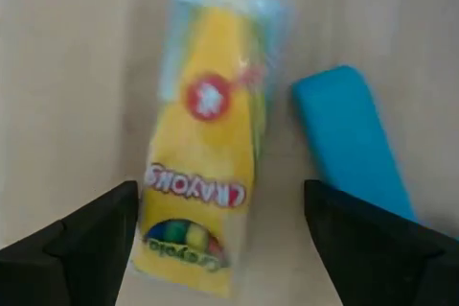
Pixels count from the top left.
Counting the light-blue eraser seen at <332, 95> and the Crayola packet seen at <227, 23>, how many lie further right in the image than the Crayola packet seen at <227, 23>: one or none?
one
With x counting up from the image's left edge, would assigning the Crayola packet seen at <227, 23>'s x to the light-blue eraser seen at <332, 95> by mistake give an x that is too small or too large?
too small
